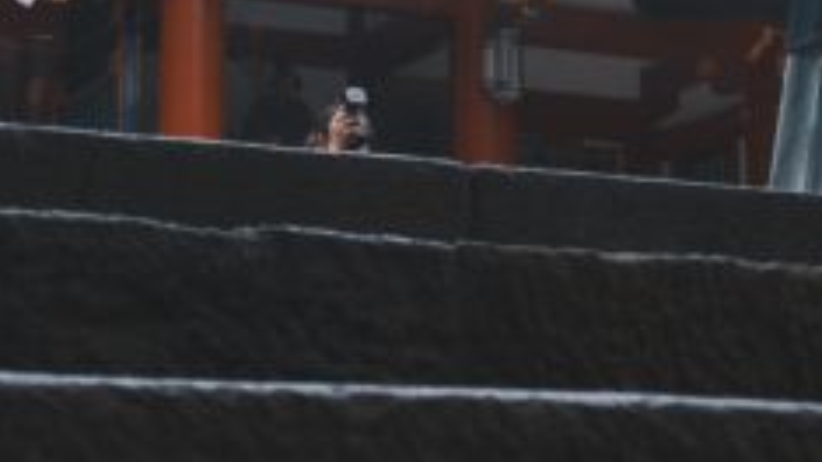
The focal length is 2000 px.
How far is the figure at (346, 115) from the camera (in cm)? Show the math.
Edges: (348, 85), (348, 152)
Physical span ~ 30.1 cm
Span in the image = 152 - 85 = 67 px
Distance = focal length * physical span / span in the image = 2000 * 30.1 / 67 = 898.5 cm
